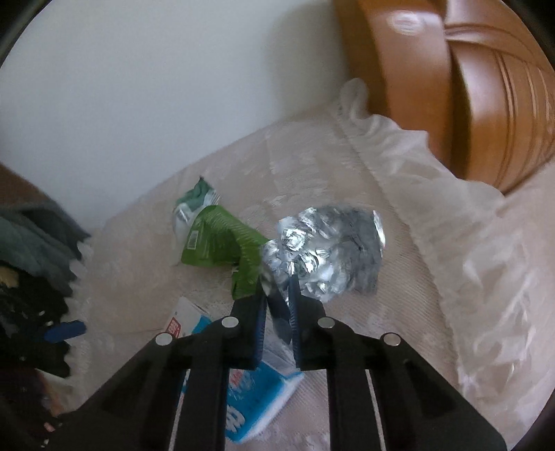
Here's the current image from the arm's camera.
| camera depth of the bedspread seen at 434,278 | 12.0 cm |
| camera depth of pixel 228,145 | 34.4 cm |
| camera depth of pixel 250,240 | 17.0 cm |
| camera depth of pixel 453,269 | 11.0 cm |
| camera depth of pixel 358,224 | 11.3 cm |
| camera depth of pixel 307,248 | 11.2 cm |
